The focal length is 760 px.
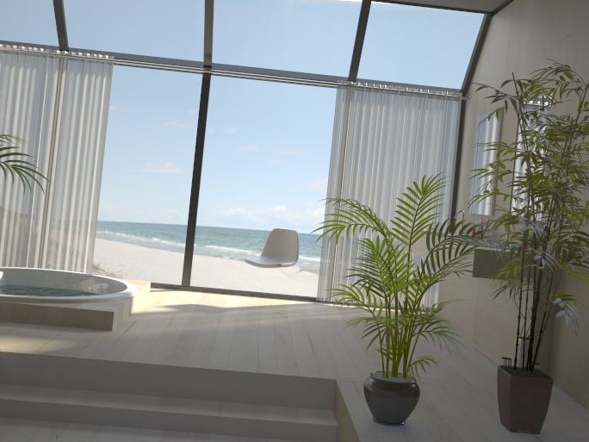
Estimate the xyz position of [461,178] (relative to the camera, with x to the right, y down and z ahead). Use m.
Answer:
(1.58, -0.40, 7.15)

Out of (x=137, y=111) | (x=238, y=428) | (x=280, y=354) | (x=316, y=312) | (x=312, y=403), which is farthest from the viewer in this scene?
(x=137, y=111)

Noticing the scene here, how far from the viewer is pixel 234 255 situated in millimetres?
17508

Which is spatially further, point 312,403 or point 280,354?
point 280,354

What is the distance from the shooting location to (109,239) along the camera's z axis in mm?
16935

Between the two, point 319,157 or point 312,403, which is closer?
point 312,403

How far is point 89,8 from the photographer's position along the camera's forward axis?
16385mm

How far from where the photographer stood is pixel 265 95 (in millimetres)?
17390

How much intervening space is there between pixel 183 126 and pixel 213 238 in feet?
8.62

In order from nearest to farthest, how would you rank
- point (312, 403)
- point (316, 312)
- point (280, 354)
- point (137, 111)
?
point (312, 403) < point (280, 354) < point (316, 312) < point (137, 111)

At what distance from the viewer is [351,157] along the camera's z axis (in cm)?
712

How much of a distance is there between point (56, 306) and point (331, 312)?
2554mm

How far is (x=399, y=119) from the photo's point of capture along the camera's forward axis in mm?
7141

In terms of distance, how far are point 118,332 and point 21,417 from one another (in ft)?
3.70

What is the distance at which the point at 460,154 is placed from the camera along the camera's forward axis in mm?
7262

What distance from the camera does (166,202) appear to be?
17.2 m

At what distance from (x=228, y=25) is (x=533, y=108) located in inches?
506

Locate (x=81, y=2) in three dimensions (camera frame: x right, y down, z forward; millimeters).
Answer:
(-4604, -4724, 16293)

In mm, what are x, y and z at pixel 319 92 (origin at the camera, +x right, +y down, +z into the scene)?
(564, -2952, 17383)

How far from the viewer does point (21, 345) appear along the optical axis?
4.37m

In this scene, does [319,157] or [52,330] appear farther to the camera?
[319,157]

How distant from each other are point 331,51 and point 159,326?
1297cm

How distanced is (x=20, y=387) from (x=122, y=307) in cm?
123
